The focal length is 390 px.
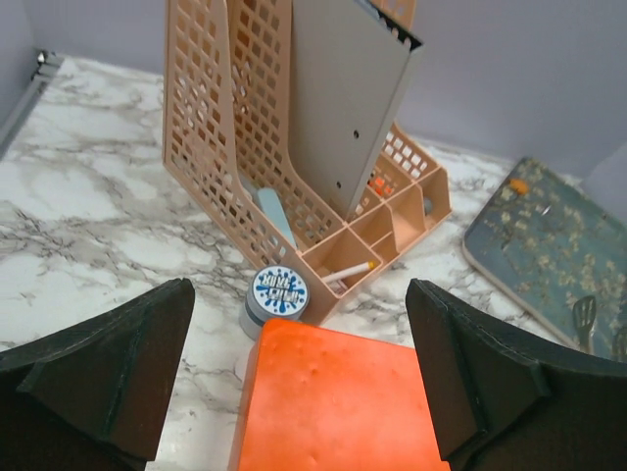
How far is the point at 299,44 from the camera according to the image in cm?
39.6

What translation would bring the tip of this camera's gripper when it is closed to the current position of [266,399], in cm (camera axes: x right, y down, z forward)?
(-3.7, 12.1, 18.7)

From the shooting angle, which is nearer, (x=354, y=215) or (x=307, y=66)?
(x=307, y=66)

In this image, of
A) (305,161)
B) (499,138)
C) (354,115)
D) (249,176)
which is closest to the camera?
(354,115)

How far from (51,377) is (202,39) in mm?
375

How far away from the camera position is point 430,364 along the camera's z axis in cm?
12.2

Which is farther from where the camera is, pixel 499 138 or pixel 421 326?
pixel 499 138

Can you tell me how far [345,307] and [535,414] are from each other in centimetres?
44.1

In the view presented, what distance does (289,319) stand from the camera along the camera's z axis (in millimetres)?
395

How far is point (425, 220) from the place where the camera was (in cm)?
63.4

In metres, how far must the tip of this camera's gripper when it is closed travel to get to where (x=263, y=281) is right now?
0.26

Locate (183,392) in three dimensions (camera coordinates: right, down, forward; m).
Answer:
(-0.133, 0.152, 0.381)

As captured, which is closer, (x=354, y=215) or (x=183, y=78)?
(x=183, y=78)

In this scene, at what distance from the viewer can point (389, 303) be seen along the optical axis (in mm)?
529

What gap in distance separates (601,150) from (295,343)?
0.92 metres

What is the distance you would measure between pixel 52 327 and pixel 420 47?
1.396 ft

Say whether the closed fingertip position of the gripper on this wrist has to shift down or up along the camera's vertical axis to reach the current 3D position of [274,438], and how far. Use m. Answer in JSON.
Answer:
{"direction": "down", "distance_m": 0.147}

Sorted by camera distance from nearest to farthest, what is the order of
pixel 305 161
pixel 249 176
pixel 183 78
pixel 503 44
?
pixel 183 78, pixel 305 161, pixel 249 176, pixel 503 44

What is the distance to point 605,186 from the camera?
36.01 inches

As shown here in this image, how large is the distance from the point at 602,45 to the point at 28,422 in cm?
91.9

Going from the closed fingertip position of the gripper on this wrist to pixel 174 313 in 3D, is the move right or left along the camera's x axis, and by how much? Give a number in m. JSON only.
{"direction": "left", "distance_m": 0.042}

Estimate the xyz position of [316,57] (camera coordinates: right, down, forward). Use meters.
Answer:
(0.000, -0.184, 0.384)

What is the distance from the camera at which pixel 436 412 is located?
116mm

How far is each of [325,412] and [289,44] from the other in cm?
36.6

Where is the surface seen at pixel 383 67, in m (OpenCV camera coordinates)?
(0.056, -0.146, 0.323)

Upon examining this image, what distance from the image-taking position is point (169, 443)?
0.35m

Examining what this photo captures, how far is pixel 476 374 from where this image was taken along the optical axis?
0.09 metres
